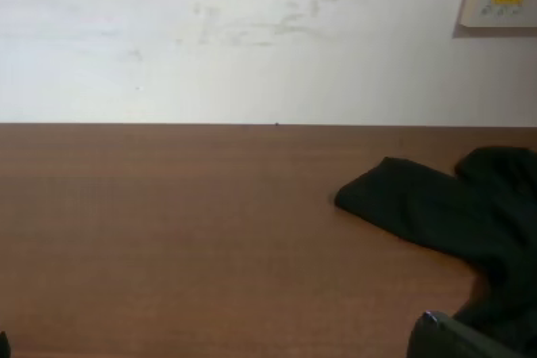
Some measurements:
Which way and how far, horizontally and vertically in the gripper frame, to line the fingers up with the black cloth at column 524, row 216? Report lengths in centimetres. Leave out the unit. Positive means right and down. 29.6, 13.5
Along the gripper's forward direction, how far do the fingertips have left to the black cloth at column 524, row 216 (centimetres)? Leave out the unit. 28.3
